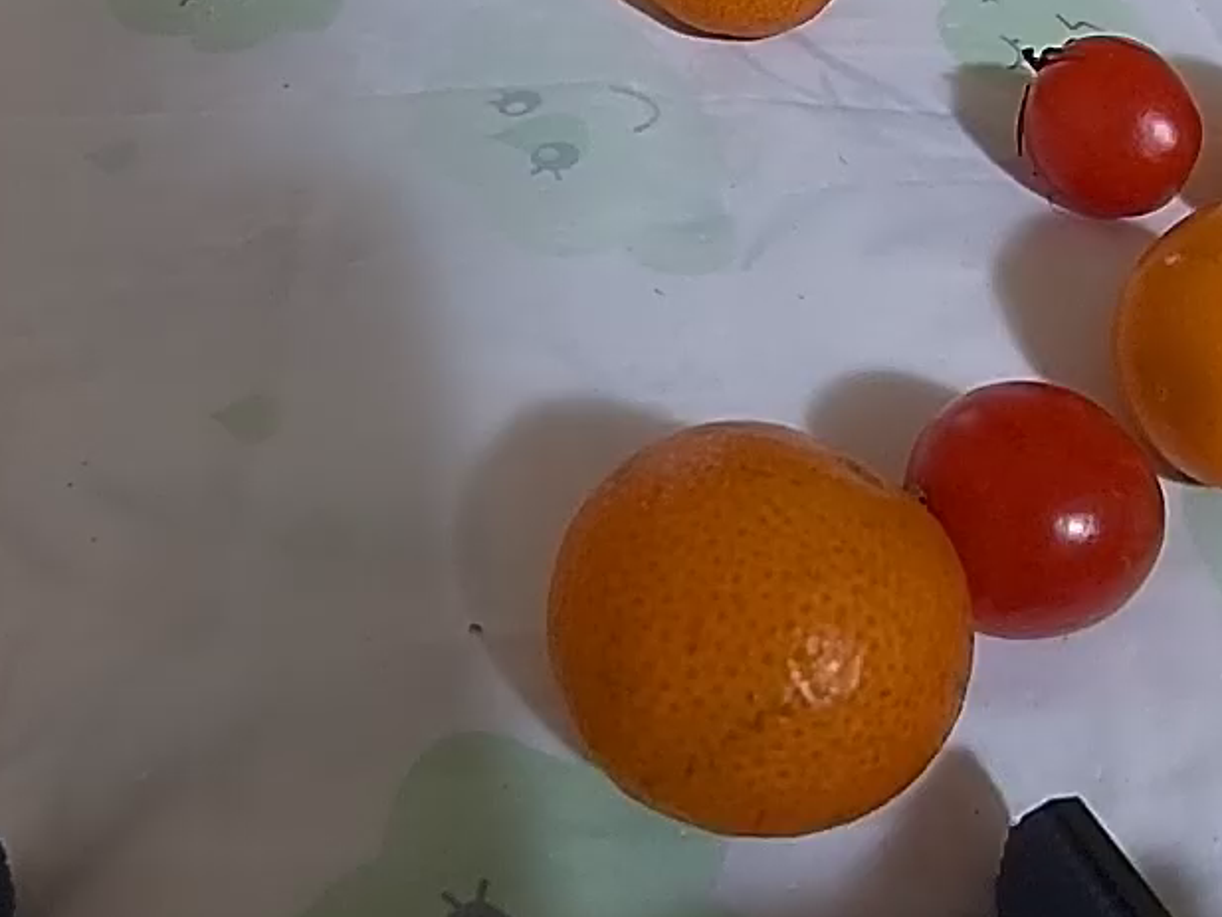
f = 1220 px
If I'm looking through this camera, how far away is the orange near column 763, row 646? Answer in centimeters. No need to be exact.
About 9 cm.
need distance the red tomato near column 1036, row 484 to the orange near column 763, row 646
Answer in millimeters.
About 40 mm.
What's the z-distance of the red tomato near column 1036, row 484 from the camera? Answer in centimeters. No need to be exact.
About 11 cm.
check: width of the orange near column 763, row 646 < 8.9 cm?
Yes.
